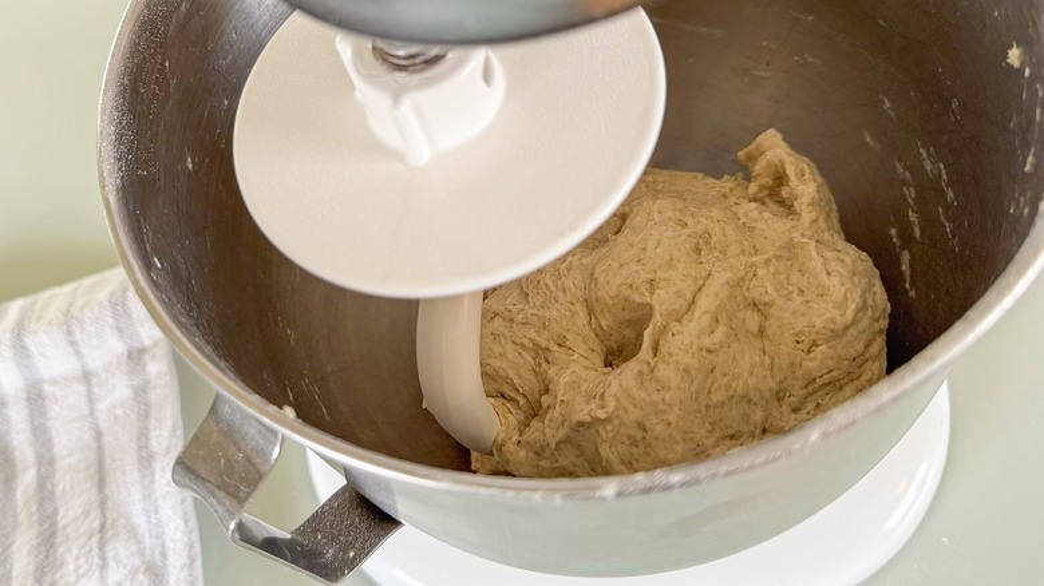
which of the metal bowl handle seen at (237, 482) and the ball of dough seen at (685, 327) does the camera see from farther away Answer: The ball of dough
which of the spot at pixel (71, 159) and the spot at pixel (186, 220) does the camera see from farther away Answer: The spot at pixel (71, 159)
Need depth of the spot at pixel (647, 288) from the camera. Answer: Approximately 38.9 centimetres
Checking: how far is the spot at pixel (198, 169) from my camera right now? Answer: Approximately 38.0 centimetres
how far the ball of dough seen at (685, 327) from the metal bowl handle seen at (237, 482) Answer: Approximately 12.4 centimetres
